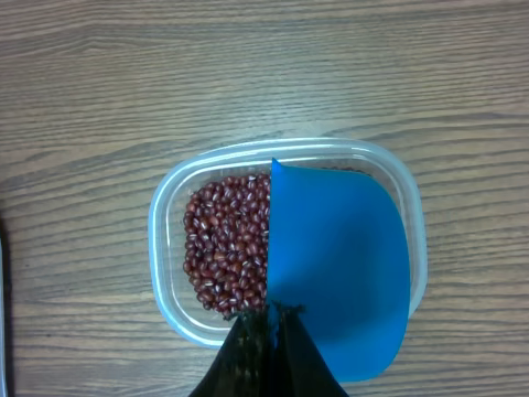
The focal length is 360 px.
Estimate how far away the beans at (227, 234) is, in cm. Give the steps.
True size ≈ 8.7 cm
Edges: (227, 176), (227, 317)
Size in pixels = 317 − 176 = 141 px
Depth = focal length × true size / size in pixels = 360 × 8.7 / 141 = 22.2 cm
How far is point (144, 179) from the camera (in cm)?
28.4
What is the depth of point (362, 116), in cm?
27.8
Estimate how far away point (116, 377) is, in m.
0.280
